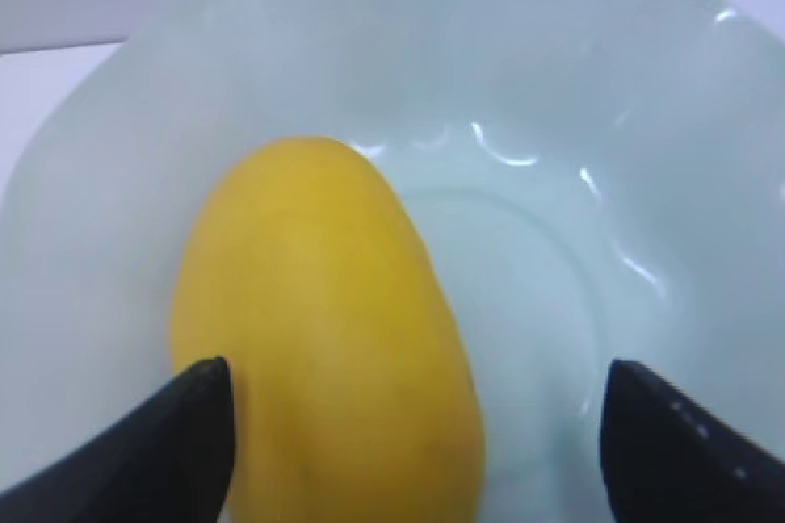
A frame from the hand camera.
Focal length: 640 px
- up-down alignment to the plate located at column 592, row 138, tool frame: 3.0 centimeters up
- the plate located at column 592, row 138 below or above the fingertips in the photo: above
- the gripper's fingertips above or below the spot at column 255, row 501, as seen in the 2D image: above
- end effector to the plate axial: 8.8 centimeters
